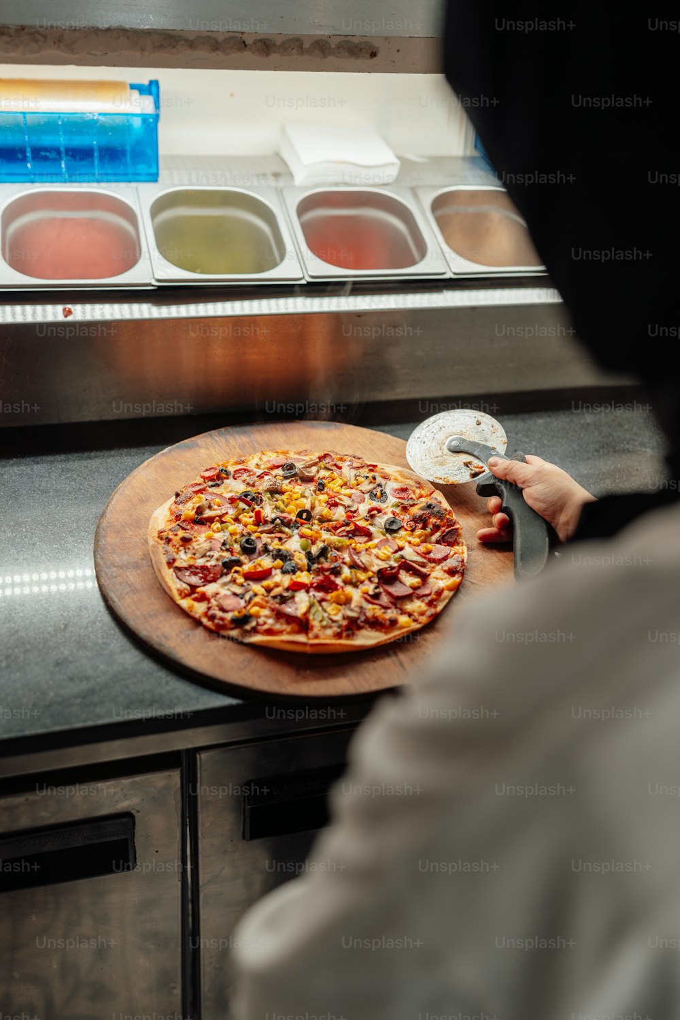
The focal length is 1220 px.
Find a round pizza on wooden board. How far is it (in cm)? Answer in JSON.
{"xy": [291, 557], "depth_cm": 115.4}
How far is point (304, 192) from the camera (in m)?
1.418
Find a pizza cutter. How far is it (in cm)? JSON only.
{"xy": [467, 463], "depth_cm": 126.6}
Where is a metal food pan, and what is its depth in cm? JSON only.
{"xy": [362, 232], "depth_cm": 147.0}
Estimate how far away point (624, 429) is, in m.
1.419
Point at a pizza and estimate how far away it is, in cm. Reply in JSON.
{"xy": [308, 551], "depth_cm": 116.8}
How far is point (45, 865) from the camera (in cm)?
105.8
